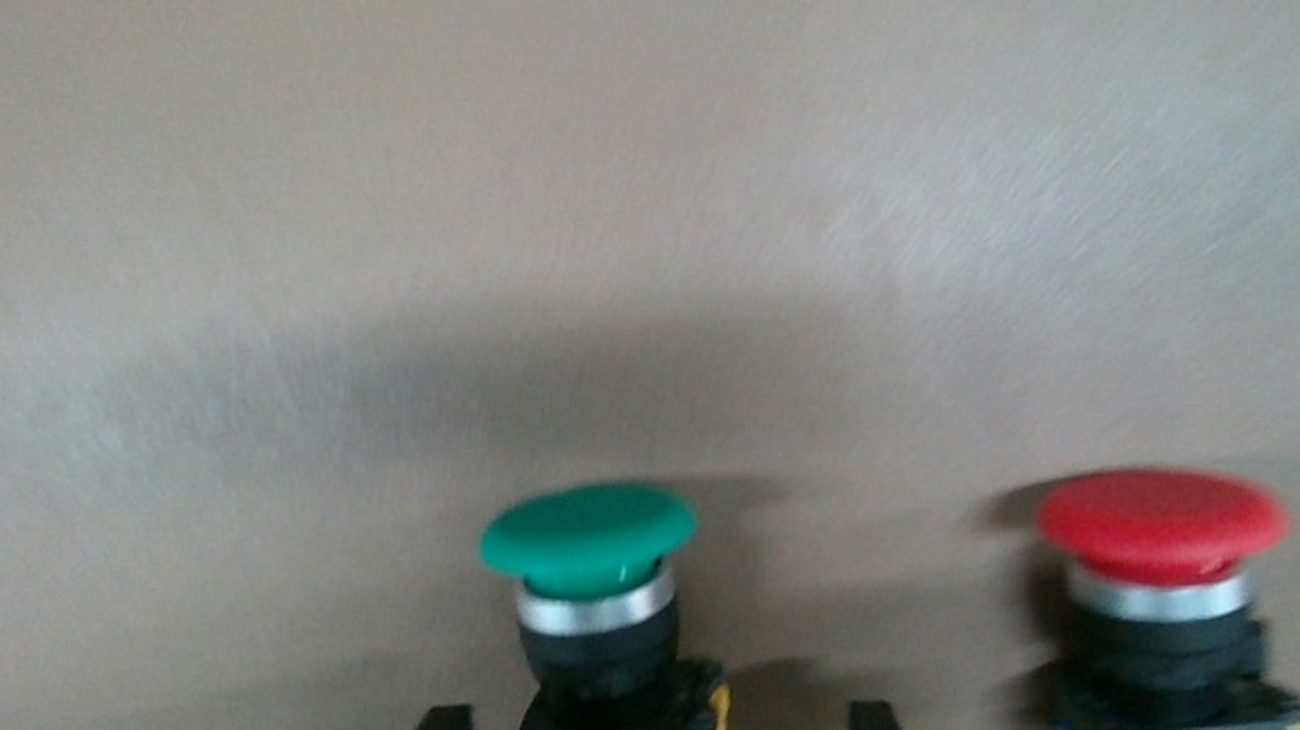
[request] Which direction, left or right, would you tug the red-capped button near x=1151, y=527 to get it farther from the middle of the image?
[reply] right
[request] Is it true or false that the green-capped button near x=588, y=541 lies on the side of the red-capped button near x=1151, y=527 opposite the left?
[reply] false
